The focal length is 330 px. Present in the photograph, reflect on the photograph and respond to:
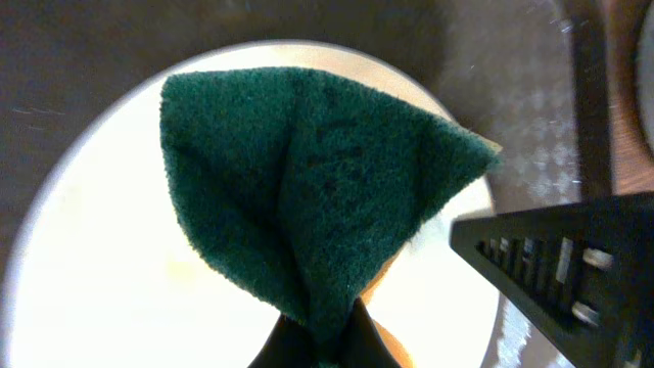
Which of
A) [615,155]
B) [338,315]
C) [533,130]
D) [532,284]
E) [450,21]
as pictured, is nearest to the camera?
[338,315]

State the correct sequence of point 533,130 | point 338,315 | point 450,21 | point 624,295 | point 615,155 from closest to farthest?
point 338,315 < point 624,295 < point 450,21 < point 533,130 < point 615,155

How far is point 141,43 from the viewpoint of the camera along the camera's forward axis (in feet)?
0.396

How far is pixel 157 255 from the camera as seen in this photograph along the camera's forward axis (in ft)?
0.409

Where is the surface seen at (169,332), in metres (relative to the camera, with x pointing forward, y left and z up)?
(0.128, 0.062, -0.057)

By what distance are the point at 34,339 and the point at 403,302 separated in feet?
0.487

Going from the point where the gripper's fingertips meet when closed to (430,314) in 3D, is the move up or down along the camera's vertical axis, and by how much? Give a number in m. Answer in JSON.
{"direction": "down", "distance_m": 0.034}

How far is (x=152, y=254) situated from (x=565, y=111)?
24.4cm

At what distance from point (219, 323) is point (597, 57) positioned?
0.278 m

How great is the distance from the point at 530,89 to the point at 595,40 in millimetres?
72

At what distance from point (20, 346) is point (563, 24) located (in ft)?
1.019

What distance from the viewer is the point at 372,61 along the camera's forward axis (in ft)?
0.509

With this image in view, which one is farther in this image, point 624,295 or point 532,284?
point 532,284

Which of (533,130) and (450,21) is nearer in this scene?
(450,21)

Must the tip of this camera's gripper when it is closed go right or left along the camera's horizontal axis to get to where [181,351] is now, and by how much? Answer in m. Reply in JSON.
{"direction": "left", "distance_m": 0.057}

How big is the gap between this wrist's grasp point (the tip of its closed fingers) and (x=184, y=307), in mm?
66

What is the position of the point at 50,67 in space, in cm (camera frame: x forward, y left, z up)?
(11.1, 9.4, 4.0)

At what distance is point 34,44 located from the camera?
109 mm

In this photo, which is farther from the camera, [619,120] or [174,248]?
[619,120]

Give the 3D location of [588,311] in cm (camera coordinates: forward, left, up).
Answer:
(12.1, -9.6, -4.7)

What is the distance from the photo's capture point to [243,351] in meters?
0.139

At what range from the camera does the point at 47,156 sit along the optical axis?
0.112 m

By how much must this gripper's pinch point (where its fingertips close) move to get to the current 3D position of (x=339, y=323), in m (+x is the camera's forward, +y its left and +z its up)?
(-0.026, -0.003, 0.005)

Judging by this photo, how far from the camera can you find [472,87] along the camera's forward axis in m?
0.180

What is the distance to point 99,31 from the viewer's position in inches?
4.56

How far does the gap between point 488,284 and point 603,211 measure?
0.086m

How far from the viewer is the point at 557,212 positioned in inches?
5.03
